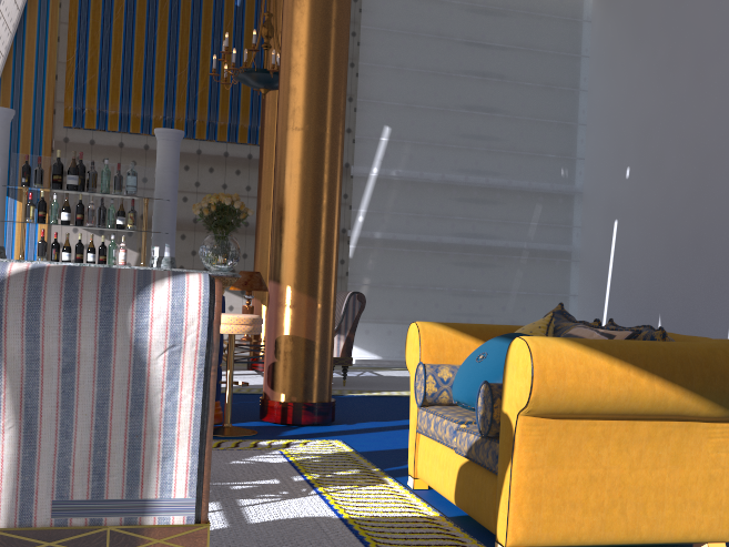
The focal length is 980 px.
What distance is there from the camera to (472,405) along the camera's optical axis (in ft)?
13.8

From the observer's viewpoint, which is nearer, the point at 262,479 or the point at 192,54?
the point at 262,479

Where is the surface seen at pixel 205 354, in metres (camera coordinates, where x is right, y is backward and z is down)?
(-0.41, -2.57, 0.21)

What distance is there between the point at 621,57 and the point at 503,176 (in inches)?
91.0

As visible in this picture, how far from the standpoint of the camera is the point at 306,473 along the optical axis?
16.9 ft

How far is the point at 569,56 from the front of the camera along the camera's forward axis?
14214mm

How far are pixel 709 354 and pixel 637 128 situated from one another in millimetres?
9754

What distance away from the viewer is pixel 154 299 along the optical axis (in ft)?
8.25

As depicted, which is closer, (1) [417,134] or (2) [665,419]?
(2) [665,419]

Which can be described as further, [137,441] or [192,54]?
[192,54]

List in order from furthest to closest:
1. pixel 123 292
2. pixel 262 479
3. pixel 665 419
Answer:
pixel 262 479 > pixel 665 419 > pixel 123 292

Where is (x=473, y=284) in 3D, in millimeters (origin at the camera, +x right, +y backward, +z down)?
(1539, -13844, 157)

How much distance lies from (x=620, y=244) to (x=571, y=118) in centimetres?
227

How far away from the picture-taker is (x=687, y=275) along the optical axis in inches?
447

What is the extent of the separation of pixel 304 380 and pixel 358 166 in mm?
6827

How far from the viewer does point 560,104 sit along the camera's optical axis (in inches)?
558

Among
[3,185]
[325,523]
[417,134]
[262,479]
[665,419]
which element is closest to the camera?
[665,419]

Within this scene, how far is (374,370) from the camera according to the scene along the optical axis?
12.5 meters

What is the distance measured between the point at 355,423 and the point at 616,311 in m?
6.70

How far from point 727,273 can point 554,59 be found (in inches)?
193

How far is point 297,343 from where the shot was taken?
7.03 m

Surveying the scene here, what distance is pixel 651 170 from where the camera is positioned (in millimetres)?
12315

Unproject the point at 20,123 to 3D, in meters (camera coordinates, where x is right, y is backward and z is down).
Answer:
(-4.25, -12.65, -1.85)
